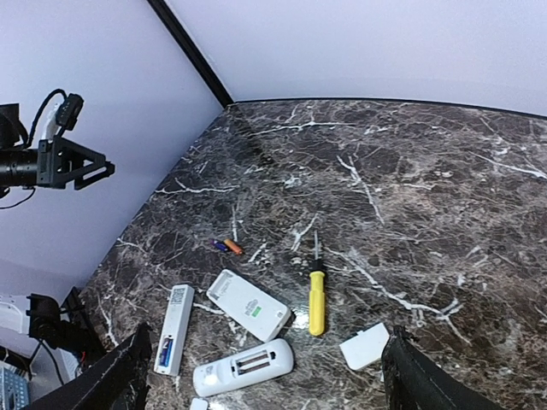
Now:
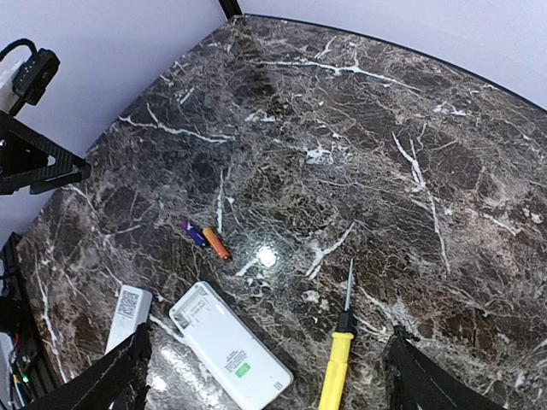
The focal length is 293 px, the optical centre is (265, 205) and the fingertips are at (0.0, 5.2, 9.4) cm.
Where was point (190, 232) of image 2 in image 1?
[216, 245]
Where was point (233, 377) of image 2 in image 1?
[251, 318]
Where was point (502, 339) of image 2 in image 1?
[435, 255]
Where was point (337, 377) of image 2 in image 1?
[316, 298]
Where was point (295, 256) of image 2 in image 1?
[283, 241]
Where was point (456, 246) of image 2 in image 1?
[386, 207]
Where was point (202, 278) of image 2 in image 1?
[227, 268]
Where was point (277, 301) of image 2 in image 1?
[275, 269]
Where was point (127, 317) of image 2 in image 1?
[177, 304]
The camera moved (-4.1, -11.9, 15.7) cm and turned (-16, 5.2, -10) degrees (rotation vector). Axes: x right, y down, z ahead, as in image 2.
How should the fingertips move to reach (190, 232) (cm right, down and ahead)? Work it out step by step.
In image 1: (216, 245)
Lens distortion: small
Without the rotation = (216, 245) rotated by (16, -5.2, 10) degrees = (189, 151)
Disparity in y = 151 - 232 = -81 px
Pixels from centre = 151 - 205 = -54 px
Depth = (focal length · move down - pixels from centre · move ahead) / disparity = (293 · (-11.9) - (-54) · 15.7) / (-81) = (-3486.7 - (-847.8)) / (-81) = -2638.9 / (-81) = 32.6 cm
Right of the camera ≈ -8.6 cm
Down from the camera ≈ 3.1 cm
From the fingertips = (right, down, depth) - fingertips = (-8.6, 3.1, 32.6) - (0.0, 5.2, 9.4) = (-8.6, -2.1, 23.2) cm
Would the fingertips close on that exact spot? no
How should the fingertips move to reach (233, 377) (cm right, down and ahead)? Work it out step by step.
In image 1: (251, 318)
Lens distortion: too large to triangulate
Depth ≈ 22.8 cm
Right of the camera ≈ -2.8 cm
Down from the camera ≈ 15.3 cm
From the fingertips = (right, down, depth) - fingertips = (-2.8, 15.3, 22.8) - (0.0, 5.2, 9.4) = (-2.8, 10.1, 13.4) cm
Would the fingertips close on that exact spot? no
